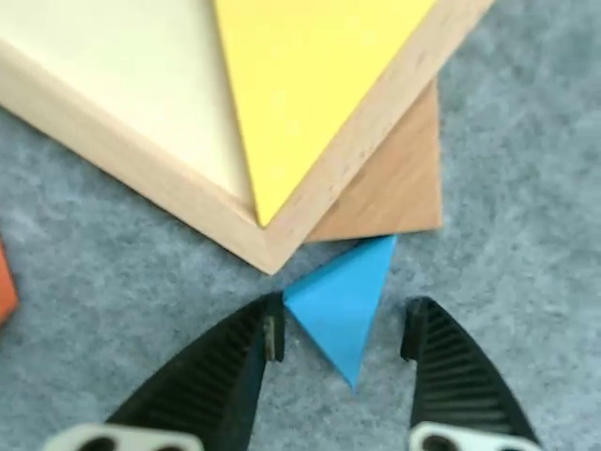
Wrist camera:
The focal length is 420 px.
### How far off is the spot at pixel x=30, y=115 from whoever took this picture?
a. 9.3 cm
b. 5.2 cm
a.

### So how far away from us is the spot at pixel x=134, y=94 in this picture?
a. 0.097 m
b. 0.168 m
a.

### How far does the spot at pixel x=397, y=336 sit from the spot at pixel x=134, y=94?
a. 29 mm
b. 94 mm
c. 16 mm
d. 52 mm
b.

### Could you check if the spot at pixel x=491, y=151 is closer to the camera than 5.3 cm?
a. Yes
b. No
b.

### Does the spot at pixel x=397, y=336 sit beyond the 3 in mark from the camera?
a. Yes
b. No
a.

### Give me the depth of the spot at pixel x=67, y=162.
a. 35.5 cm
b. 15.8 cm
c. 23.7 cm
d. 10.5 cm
d.

